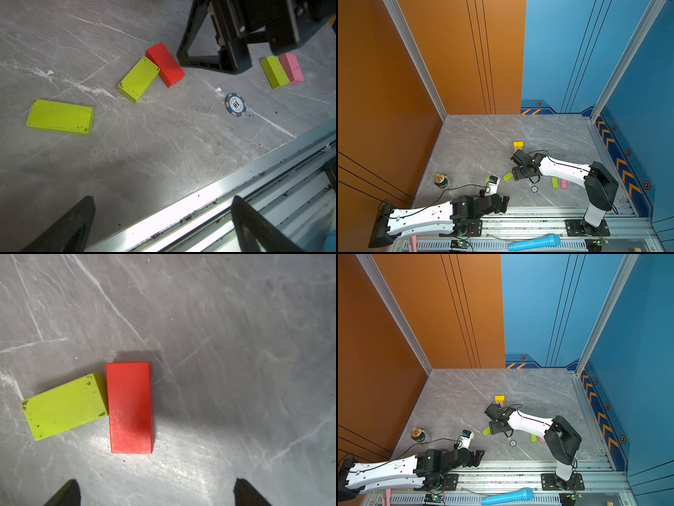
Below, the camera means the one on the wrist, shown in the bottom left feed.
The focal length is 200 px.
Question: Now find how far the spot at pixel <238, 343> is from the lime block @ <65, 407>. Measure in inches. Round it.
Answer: 5

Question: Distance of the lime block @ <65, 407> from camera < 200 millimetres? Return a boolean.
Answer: True

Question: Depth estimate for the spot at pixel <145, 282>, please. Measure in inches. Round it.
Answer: 5

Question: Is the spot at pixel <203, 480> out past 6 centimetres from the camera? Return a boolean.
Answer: True

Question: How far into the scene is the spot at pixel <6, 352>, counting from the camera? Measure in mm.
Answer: 148

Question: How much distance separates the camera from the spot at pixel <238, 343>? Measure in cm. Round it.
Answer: 14

